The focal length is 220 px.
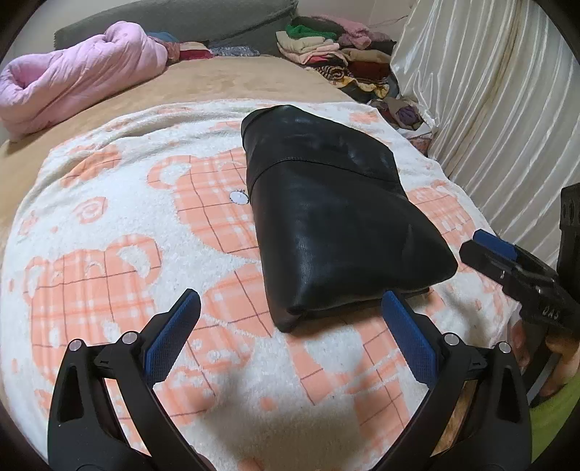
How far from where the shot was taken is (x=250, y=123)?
308 mm

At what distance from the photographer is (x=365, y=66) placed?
4.350ft

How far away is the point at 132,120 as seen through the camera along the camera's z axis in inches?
14.66

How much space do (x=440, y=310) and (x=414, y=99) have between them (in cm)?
175.7

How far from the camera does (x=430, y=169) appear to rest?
0.508m

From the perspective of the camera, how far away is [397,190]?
0.274 m

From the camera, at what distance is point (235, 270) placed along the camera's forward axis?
0.782 feet

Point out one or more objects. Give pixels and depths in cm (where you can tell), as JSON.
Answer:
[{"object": "white fleece blanket", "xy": [109, 254], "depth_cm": 20.5}, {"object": "pale curtain", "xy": [507, 91]}]

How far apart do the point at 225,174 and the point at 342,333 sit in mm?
282

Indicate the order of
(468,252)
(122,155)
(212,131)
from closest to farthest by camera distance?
(468,252), (122,155), (212,131)

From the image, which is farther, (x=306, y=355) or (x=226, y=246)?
(x=226, y=246)

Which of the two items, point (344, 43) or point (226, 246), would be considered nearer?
point (226, 246)

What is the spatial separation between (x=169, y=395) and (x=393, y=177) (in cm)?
36.7

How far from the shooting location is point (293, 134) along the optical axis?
0.256 meters

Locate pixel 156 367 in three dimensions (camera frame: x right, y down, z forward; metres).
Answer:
(-0.049, 0.050, 0.059)

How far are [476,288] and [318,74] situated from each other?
1.570 metres

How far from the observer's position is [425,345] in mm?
63

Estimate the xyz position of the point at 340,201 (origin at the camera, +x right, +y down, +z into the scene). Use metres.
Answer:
(0.047, -0.027, 0.203)
